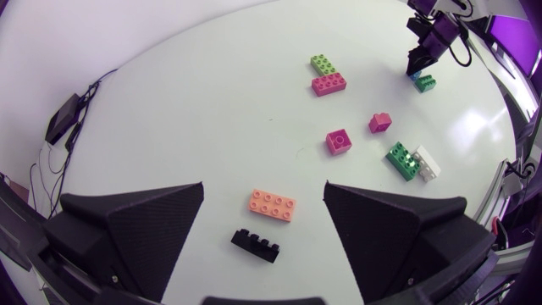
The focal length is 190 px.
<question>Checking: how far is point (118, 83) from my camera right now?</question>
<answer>The camera is separated from point (118, 83) by 48.9 cm.</answer>
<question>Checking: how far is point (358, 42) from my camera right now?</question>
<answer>The camera is separated from point (358, 42) by 42.0 cm.</answer>
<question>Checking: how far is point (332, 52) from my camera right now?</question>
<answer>The camera is separated from point (332, 52) by 40.8 cm.</answer>
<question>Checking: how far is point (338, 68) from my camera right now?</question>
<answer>The camera is separated from point (338, 68) by 38.1 cm.</answer>
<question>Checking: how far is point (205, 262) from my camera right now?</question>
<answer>The camera is separated from point (205, 262) by 24.0 cm.</answer>
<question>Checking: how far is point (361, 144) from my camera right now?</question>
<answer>The camera is separated from point (361, 144) by 29.6 cm.</answer>
